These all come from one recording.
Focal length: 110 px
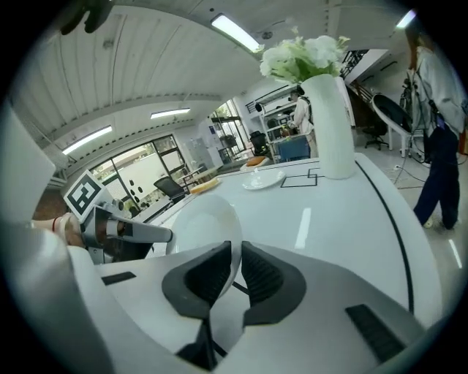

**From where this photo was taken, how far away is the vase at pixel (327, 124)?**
0.18 metres

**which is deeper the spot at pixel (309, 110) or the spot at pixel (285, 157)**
The spot at pixel (285, 157)

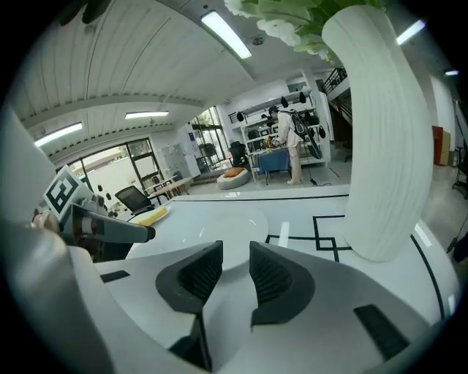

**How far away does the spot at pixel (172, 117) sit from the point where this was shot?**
3.39 metres

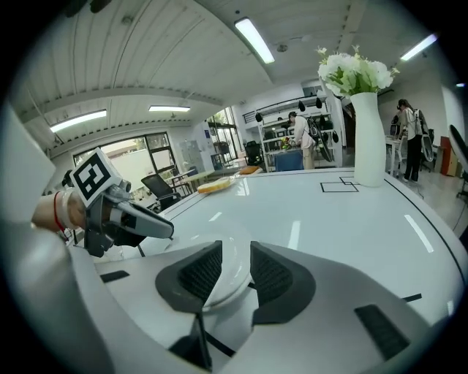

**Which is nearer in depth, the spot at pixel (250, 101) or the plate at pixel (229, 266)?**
The plate at pixel (229, 266)

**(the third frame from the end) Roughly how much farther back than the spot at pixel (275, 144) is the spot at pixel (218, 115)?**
2.51 metres

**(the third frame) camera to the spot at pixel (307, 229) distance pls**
0.16 metres

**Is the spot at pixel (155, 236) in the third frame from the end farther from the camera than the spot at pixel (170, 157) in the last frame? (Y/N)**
N

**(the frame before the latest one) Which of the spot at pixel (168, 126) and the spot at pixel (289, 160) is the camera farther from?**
The spot at pixel (168, 126)

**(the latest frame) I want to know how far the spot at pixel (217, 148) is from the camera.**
5.59 metres

